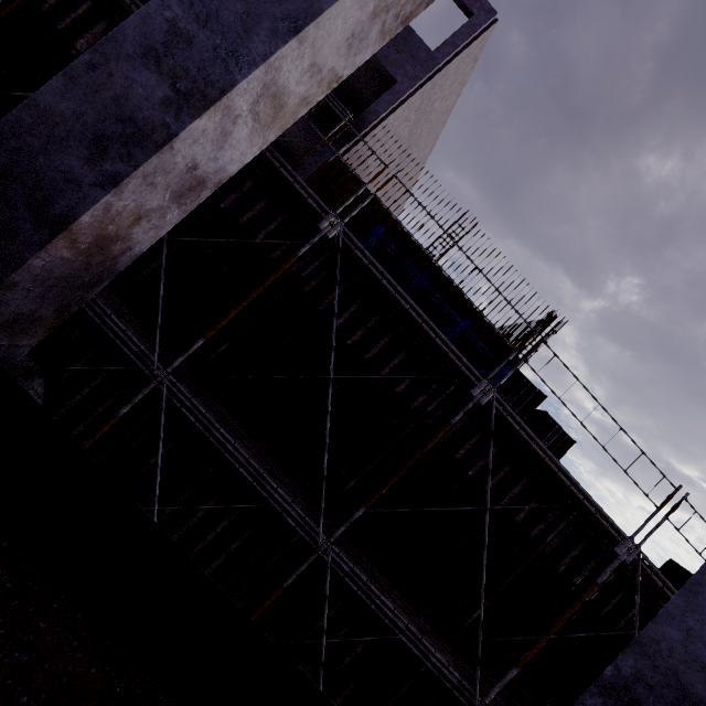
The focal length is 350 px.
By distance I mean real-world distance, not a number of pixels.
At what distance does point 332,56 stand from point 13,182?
191 centimetres

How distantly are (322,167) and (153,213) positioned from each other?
11995 millimetres

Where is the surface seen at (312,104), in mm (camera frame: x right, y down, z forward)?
(-280, -1730, 2455)

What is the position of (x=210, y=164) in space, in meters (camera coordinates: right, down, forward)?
(-0.88, -1.16, 2.17)

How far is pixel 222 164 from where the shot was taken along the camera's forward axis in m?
2.26

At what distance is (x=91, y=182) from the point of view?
1778 millimetres

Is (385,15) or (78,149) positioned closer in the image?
(78,149)

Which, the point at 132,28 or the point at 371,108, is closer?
the point at 132,28

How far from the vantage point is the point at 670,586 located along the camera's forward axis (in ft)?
21.4

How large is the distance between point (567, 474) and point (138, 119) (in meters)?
7.60

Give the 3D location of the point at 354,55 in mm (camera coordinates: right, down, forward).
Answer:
(11, -1995, 2369)

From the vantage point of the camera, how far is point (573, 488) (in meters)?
6.40

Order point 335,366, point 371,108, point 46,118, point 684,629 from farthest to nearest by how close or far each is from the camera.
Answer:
point 371,108 → point 335,366 → point 684,629 → point 46,118

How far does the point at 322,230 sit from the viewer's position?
6133mm

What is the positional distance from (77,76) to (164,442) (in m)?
7.08

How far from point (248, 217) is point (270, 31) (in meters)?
6.19

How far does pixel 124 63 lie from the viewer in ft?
5.90

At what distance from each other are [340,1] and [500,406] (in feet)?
19.4

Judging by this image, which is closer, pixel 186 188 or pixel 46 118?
pixel 46 118

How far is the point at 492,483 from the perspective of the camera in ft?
26.1

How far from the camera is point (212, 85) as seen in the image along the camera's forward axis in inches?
72.1

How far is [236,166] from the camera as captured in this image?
7.79 ft

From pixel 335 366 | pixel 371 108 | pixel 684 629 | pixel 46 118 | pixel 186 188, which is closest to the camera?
pixel 46 118
